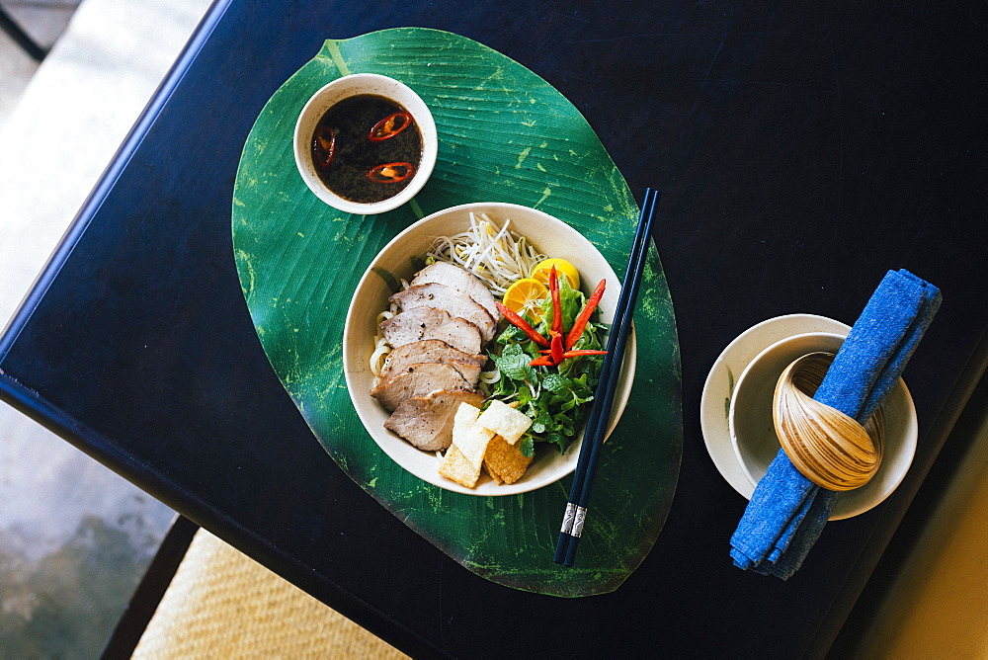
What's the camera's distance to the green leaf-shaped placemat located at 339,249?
Around 0.564 metres.
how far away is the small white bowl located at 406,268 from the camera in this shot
Around 0.532 metres.
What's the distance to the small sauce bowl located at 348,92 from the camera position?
Around 0.541 metres.
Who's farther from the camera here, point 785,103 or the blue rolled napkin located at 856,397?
Point 785,103.
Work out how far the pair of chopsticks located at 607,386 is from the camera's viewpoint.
Around 0.486 metres.
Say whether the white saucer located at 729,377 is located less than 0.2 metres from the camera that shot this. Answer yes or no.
No.
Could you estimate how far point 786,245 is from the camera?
Around 0.558 metres.
